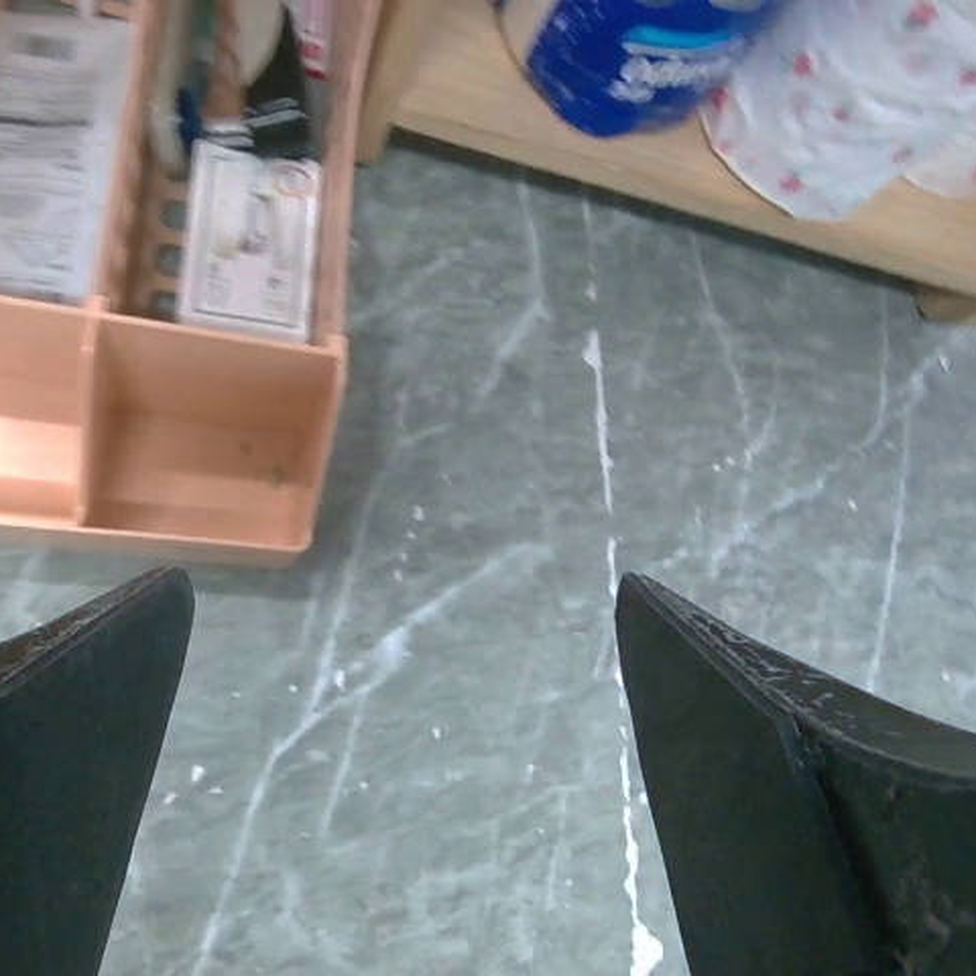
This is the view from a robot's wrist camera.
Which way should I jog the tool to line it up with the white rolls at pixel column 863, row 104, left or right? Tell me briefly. Going by the photo, right.
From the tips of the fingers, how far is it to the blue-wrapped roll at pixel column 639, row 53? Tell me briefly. Looks like 276 millimeters.
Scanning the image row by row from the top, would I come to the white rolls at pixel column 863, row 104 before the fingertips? Yes.
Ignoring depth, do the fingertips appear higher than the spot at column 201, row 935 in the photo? Yes.
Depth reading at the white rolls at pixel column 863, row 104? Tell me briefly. Depth: 334 millimeters.
